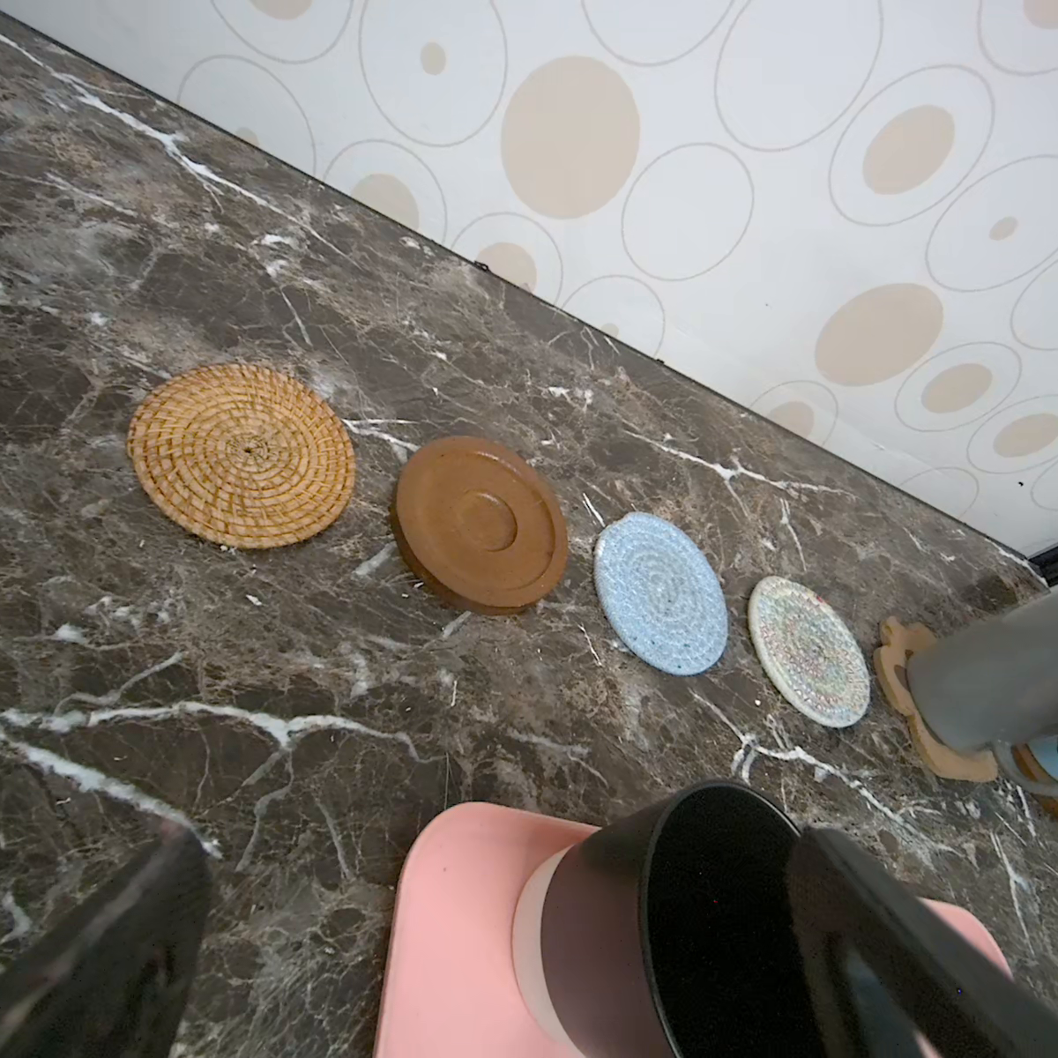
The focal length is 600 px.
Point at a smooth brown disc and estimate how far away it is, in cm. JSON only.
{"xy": [475, 512], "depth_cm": 34.9}
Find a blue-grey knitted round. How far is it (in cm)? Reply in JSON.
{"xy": [658, 585], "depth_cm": 39.0}
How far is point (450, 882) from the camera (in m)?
0.249
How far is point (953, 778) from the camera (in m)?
0.439
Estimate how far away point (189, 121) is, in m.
0.416
